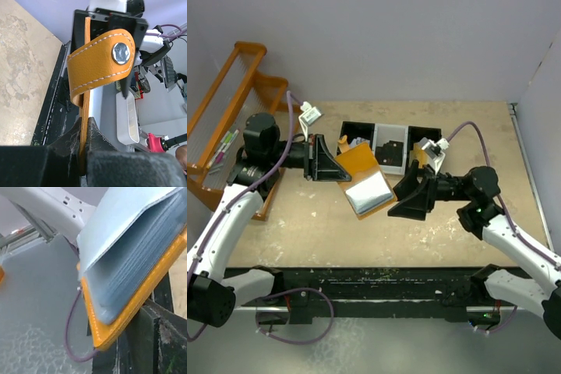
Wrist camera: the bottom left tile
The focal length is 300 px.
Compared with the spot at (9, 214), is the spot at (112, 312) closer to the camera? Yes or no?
yes
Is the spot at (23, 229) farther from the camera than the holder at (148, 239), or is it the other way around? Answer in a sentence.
Comparing the spot at (23, 229) with the holder at (148, 239), the object at greater depth is the spot at (23, 229).
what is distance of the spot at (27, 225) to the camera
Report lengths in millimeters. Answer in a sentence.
The distance from the camera to the spot at (27, 225) is 1078 mm.
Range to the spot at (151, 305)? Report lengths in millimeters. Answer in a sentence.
The spot at (151, 305) sits 120 mm from the camera.
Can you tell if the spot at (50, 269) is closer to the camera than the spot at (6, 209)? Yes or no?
yes
